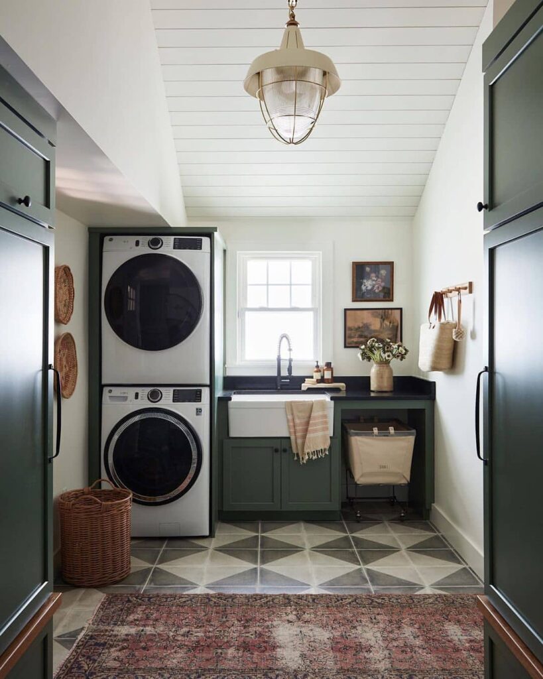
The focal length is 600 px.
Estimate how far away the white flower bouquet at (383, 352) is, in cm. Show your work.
Endpoints: (359, 348), (408, 354)
Physical size ≈ 38.3 cm
Size in the image = √((408 - 359)² + (354 - 348)²) = 49 px
Distance = focal length · physical size / size in the image = 600 · 38.3 / 49 = 469.0 cm
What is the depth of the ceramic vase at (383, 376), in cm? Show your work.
Endpoints: (381, 363), (381, 393)
Physical size ≈ 23.1 cm
Size in the image = 393 - 363 = 30 px
Distance = focal length · physical size / size in the image = 600 · 23.1 / 30 = 462.0 cm
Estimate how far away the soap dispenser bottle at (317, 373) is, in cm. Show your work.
Endpoints: (317, 361), (317, 383)
Physical size ≈ 17.5 cm
Size in the image = 383 - 361 = 22 px
Distance = focal length · physical size / size in the image = 600 · 17.5 / 22 = 477.3 cm
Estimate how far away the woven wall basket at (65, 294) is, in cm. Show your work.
Endpoints: (64, 264), (63, 325)
Physical size ≈ 35.8 cm
Size in the image = √((64 - 63)² + (325 - 264)²) = 61 px
Distance = focal length · physical size / size in the image = 600 · 35.8 / 61 = 352.1 cm
